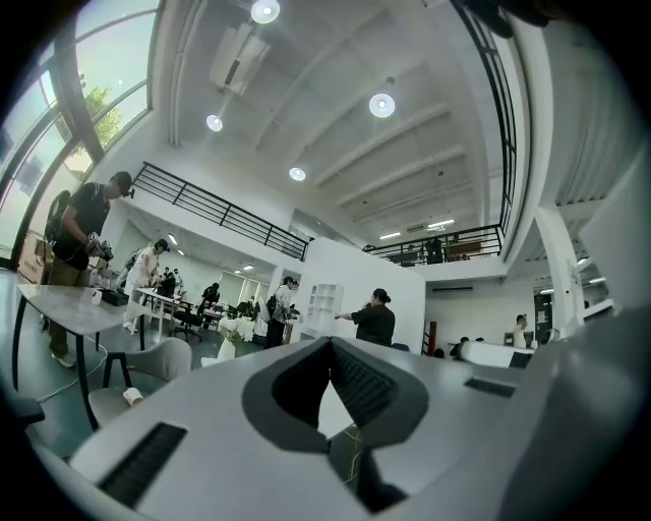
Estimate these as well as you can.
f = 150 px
the spot at (323, 153) to the spot at (212, 356) straight line (m):
6.37
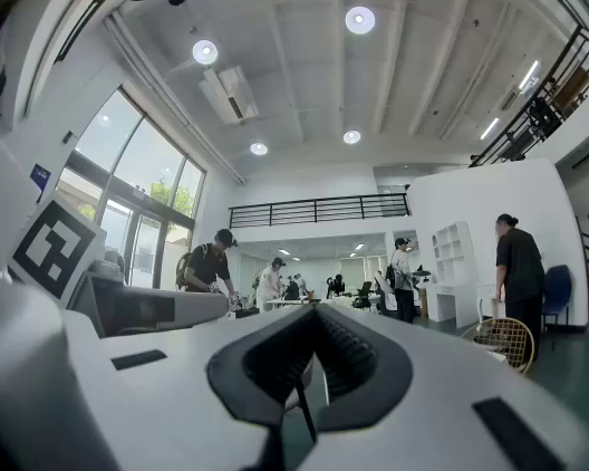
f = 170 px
the spot at (198, 239) to the spot at (433, 279) straight line (m):
6.24
